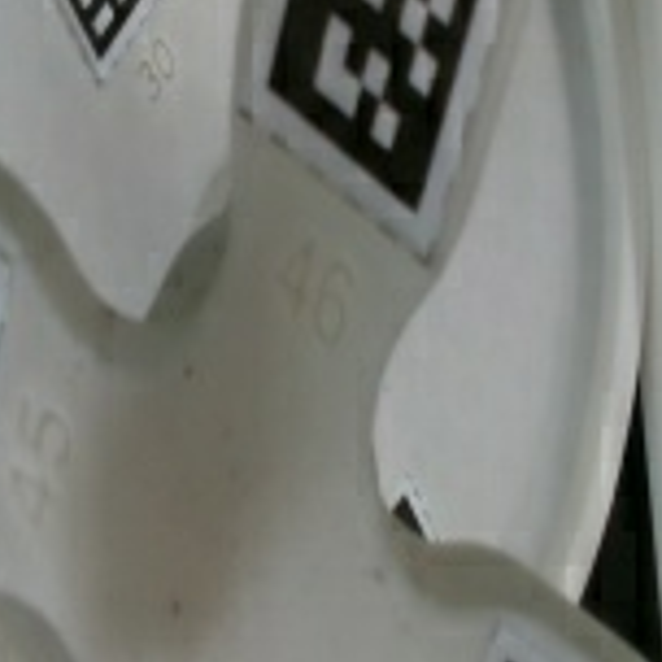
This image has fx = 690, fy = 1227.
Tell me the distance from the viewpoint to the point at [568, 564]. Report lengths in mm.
195 millimeters

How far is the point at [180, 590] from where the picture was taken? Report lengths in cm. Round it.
9 centimeters

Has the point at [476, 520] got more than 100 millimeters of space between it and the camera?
Yes

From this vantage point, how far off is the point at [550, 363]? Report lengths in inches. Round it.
8 inches

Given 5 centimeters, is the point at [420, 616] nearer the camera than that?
No

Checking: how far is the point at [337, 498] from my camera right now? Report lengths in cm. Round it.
9 centimeters

